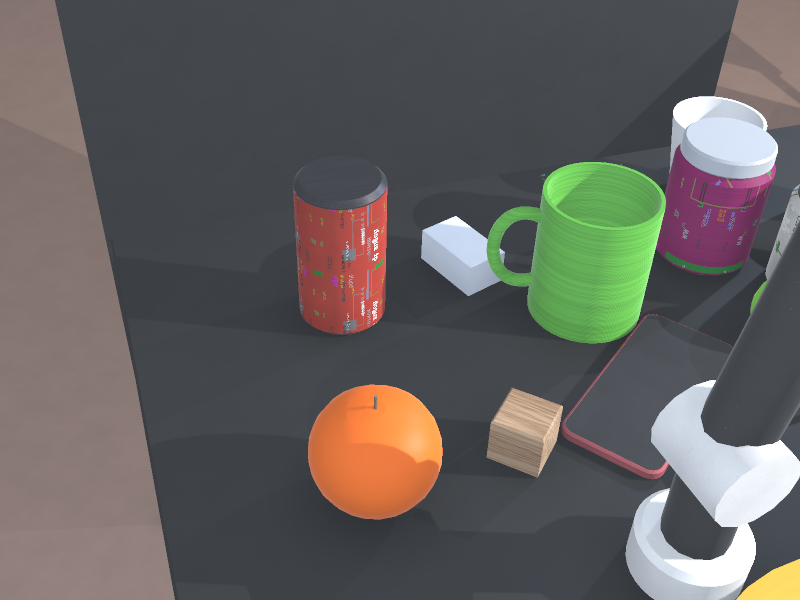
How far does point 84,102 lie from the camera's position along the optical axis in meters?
1.053

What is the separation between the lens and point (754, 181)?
2.416ft

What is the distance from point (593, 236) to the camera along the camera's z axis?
66.8 centimetres

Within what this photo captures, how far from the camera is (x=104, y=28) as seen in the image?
1.010m

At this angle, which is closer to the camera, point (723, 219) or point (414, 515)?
point (414, 515)

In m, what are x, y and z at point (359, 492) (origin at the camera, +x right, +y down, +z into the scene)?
(-0.023, 0.111, 0.557)

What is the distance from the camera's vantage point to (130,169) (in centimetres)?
112.1

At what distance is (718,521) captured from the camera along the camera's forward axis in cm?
49.5

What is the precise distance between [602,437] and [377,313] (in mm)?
192

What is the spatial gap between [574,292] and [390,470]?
0.225 meters

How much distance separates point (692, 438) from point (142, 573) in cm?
115.1

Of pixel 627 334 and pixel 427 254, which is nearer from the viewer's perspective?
pixel 627 334

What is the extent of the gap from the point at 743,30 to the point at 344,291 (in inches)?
106.18

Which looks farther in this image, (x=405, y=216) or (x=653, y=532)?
(x=405, y=216)

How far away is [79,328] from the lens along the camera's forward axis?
187.5cm

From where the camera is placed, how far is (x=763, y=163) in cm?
72.8

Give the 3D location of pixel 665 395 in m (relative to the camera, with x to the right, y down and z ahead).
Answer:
(0.186, 0.067, 0.677)
